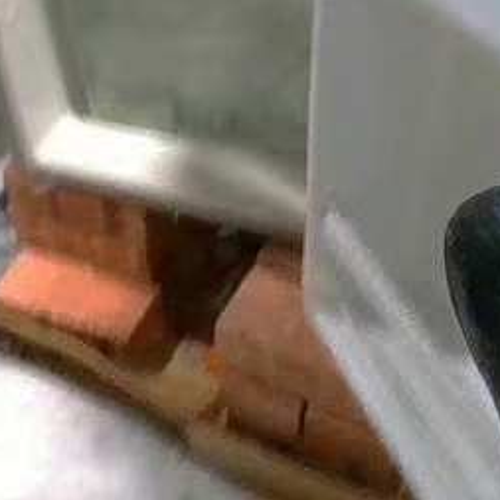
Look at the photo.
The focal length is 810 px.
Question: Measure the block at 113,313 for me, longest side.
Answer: roughly 21.7 cm

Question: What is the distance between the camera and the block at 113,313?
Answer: roughly 96.2 cm

